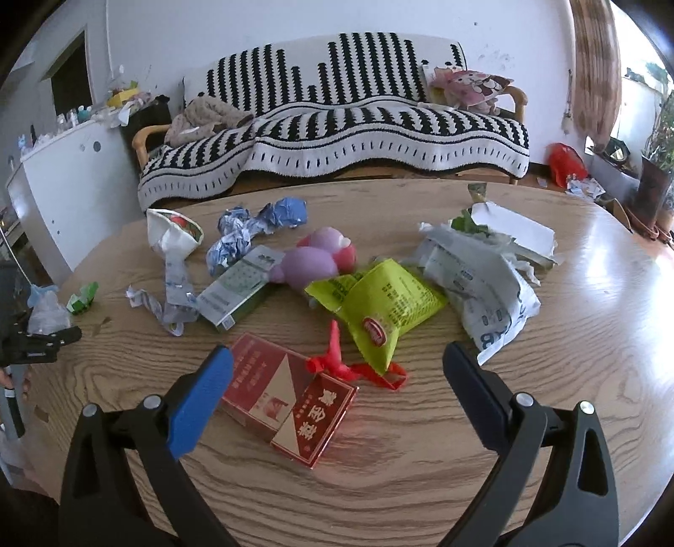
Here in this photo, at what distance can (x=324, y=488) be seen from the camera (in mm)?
111

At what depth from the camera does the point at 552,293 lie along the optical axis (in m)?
0.192

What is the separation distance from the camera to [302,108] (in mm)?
1076

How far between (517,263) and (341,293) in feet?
0.540

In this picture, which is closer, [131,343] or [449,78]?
[131,343]

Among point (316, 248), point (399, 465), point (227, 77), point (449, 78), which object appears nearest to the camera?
point (399, 465)

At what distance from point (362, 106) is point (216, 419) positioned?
1.326 meters

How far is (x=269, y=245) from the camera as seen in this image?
28.9 centimetres

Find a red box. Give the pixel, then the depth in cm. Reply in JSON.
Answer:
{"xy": [290, 399], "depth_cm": 13.3}

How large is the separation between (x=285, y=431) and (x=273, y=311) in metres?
0.115

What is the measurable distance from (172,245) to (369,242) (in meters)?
0.232

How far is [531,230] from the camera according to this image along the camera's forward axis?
19.3 cm

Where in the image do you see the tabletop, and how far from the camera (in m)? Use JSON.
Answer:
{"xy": [421, 483], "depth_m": 0.107}

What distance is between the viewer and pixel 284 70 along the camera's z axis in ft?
3.314

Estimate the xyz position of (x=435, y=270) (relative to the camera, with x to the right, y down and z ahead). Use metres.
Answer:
(0.076, -0.004, 0.193)

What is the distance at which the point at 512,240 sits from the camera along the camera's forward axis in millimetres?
177

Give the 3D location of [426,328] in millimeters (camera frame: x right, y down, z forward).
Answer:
(67, 41, 188)

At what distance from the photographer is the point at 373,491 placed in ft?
0.353

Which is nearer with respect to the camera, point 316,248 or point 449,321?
point 449,321
